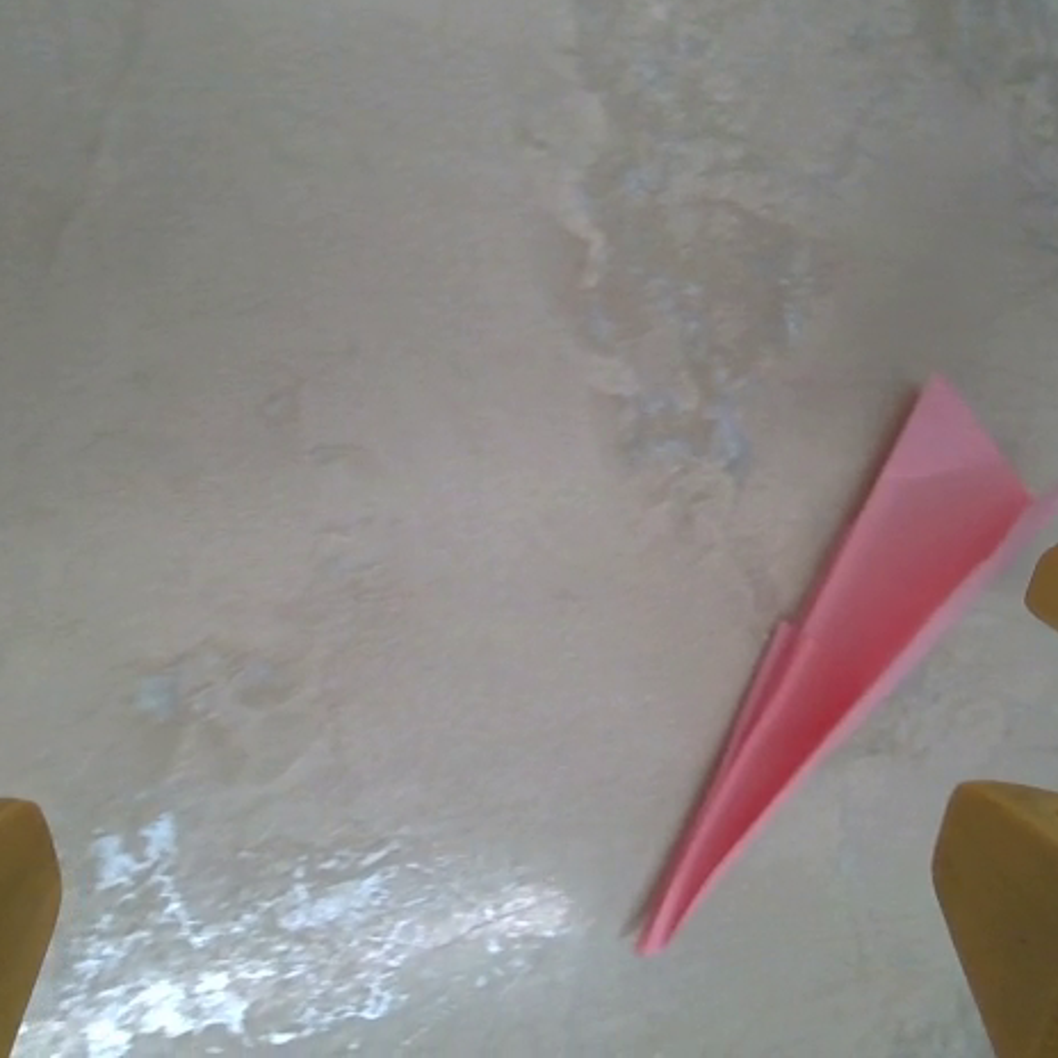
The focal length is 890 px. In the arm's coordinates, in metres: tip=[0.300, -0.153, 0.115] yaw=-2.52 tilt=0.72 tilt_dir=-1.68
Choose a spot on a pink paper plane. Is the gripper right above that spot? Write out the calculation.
Pink paper plane: at (947, 511)
Spot straight below the gripper: (239, 698)
Gap right in the picture ≈ 0.230 m
Gap up in the picture ≈ 0.044 m
Picture right, in the arm's axes = (cos(yaw), sin(yaw)) = (cos(-2.52), sin(-2.52)) = (-0.813, -0.582)
Picture up, in the arm's axes = (-sin(yaw), cos(yaw)) = (0.582, -0.813)
Move = gap right × picture right + gap up × picture up = 0.230 × (-0.813, -0.582) + 0.044 × (0.582, -0.813) = (-0.161, -0.170) m
Goal = tip + move = (0.300, -0.153) + (-0.161, -0.170) = (0.139, -0.323) m
Distance to move = √((-0.161)² + (-0.170)²) = 0.234 m
Lined up (within 0.02 m)? 0.234 ≥ 0.02, so no
